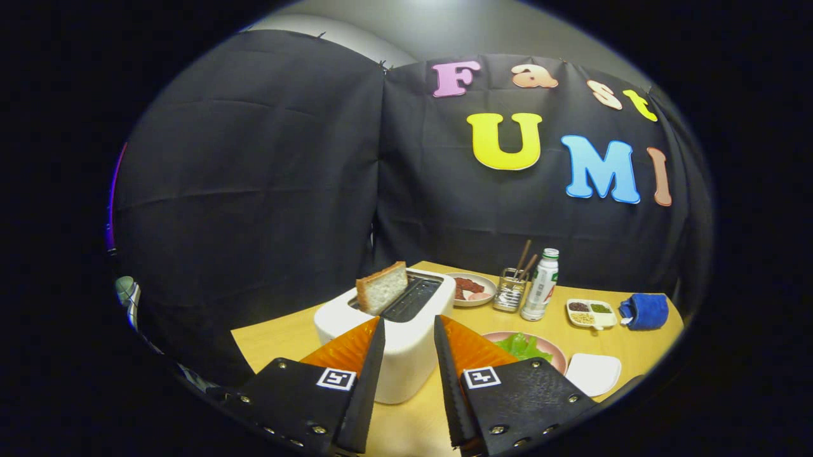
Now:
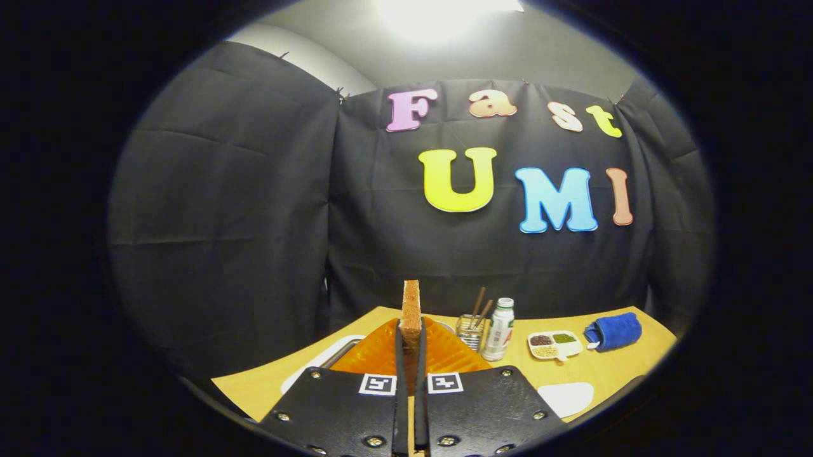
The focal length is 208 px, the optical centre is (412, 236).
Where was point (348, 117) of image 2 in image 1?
[394, 84]
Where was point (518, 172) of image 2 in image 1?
[564, 139]
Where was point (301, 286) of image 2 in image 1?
[347, 239]
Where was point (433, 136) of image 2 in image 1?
[479, 101]
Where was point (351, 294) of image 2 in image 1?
[397, 249]
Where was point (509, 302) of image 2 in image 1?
[555, 252]
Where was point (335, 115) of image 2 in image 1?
[381, 83]
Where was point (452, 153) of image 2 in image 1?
[499, 117]
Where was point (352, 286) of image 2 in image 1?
[399, 241]
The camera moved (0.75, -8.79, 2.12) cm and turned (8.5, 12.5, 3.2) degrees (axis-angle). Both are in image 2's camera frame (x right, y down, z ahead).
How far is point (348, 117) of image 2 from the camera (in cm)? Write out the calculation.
Same point in image 1: (394, 84)
Lens distortion: too large to triangulate
Depth ≈ 99.3 cm
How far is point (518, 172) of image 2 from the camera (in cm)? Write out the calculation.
Same point in image 1: (564, 139)
Lens distortion: too large to triangulate
Depth ≈ 74.6 cm
